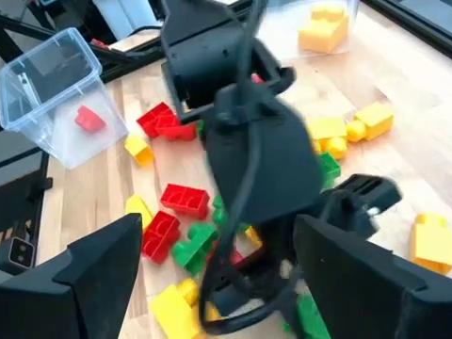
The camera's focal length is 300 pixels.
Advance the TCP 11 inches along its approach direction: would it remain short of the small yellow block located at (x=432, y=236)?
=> No
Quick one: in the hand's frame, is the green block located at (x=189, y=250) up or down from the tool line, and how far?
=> 6.7 inches down
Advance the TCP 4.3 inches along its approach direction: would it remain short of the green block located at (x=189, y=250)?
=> Yes
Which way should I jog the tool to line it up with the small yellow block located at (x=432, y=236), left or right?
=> Right
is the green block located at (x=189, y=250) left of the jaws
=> Yes
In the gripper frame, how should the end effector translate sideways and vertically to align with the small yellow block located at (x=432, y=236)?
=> 9.1 inches right, 4.4 inches down
